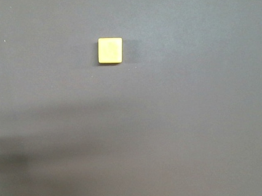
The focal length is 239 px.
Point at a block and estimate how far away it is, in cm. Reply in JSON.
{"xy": [111, 51], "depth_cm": 50.8}
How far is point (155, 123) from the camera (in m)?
0.59
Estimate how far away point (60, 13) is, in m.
0.53
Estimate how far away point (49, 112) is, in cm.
59.2
